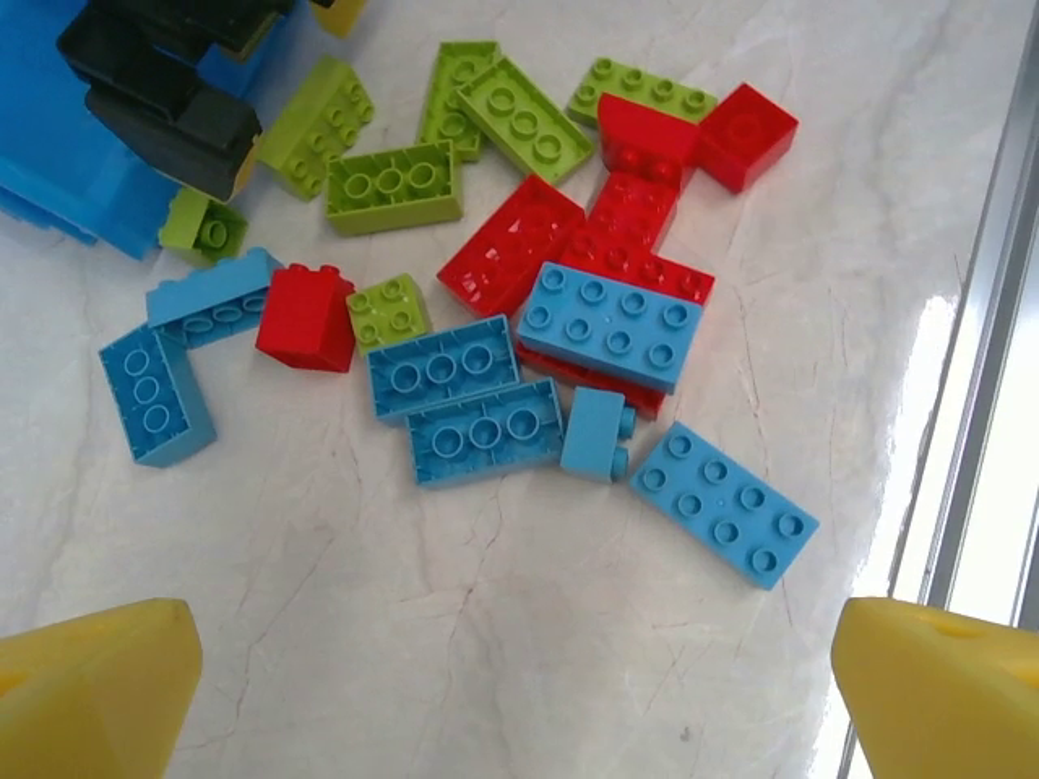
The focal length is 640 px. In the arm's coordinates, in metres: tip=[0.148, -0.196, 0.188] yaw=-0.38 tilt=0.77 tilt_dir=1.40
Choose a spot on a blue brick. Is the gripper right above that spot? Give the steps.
Blue brick: pixel (705, 490)
Spot straight below the gripper: (598, 603)
Gap right in the image ≈ 0.043 m
Gap up in the image ≈ 0.041 m
Image right, in the arm's axes = (cos(yaw), sin(yaw)) = (cos(-0.38), sin(-0.38)) = (0.929, -0.371)
Image up, in the arm's axes = (-sin(yaw), cos(yaw)) = (0.371, 0.929)
Move = gap right * image right + gap up * image up = 0.043 * (0.929, -0.371) + 0.041 * (0.371, 0.929) = (0.055, 0.022) m
Target = tip + move = (0.148, -0.196) + (0.055, 0.022) = (0.203, -0.174) m
Length of the move = sqrt(0.055^2 + 0.022^2) = 0.059 m
Lined up (within 0.02 m)? 0.059 >= 0.02, so no
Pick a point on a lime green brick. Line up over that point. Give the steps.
Lime green brick: pixel (319, 125)
Spot straight below the gripper: (598, 603)
Gap right in the image ≈ -0.125 m
Gap up in the image ≈ 0.226 m
Image right, in the arm's axes = (cos(yaw), sin(yaw)) = (cos(-0.38), sin(-0.38)) = (0.929, -0.371)
Image up, in the arm's axes = (-sin(yaw), cos(yaw)) = (0.371, 0.929)
Move = gap right * image right + gap up * image up = -0.125 * (0.929, -0.371) + 0.226 * (0.371, 0.929) = (-0.032, 0.256) m
Target = tip + move = (0.148, -0.196) + (-0.032, 0.256) = (0.116, 0.060) m
Length of the move = sqrt((-0.032)^2 + 0.256^2) = 0.258 m
Lined up before the move (within 0.02 m)? 0.258 >= 0.02, so no
